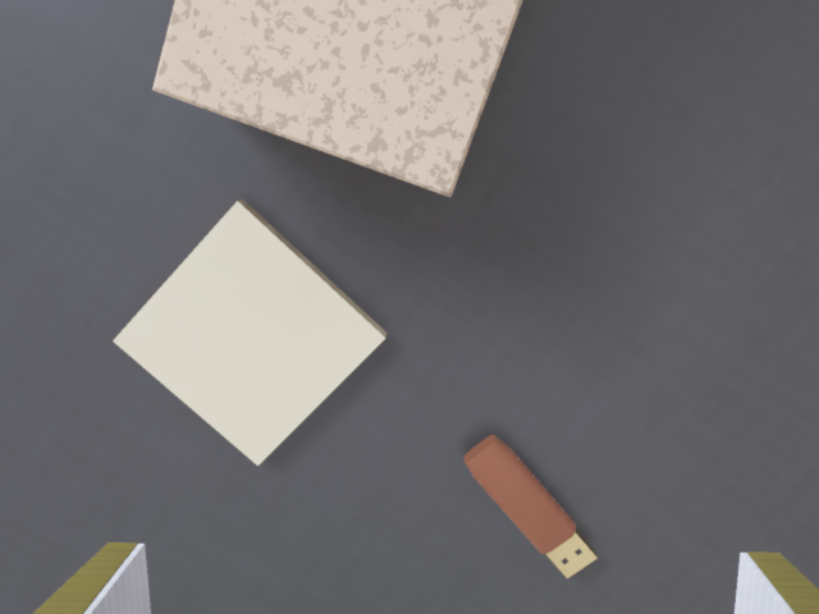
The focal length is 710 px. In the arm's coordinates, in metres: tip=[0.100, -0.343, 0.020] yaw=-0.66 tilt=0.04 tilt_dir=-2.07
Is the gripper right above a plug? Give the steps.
Plug: pixel (529, 505)
Spot straight below the gripper: (435, 377)
Offset right in the image ≈ 0.028 m
Offset up in the image ≈ -0.039 m
Image right, in the arm's axes = (cos(yaw), sin(yaw)) = (cos(-0.66), sin(-0.66)) = (0.790, -0.613)
Image up, in the arm's axes = (-sin(yaw), cos(yaw)) = (0.613, 0.790)
Move = offset right × image right + offset up × image up = 0.028 × (0.790, -0.613) + (-0.039) × (0.613, 0.790) = (-0.002, -0.048) m
Target = tip + move = (0.100, -0.343) + (-0.002, -0.048) = (0.098, -0.391) m
Length of the move = √((-0.002)² + (-0.048)²) = 0.048 m
Lined up (within 0.02 m)? 0.048 ≥ 0.02, so no
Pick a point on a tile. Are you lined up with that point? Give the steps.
Tile: pixel (250, 333)
Spot straight below the gripper: (435, 377)
Offset right in the image ≈ -0.055 m
Offset up in the image ≈ 0.015 m
Image right, in the arm's axes = (cos(yaw), sin(yaw)) = (cos(-0.66), sin(-0.66)) = (0.790, -0.613)
Image up, in the arm's axes = (-sin(yaw), cos(yaw)) = (0.613, 0.790)
Move = offset right × image right + offset up × image up = -0.055 × (0.790, -0.613) + 0.015 × (0.613, 0.790) = (-0.034, 0.046) m
Target = tip + move = (0.100, -0.343) + (-0.034, 0.046) = (0.066, -0.297) m
Length of the move = √((-0.034)² + 0.046²) = 0.057 m
Lined up (within 0.02 m)? 0.057 ≥ 0.02, so no
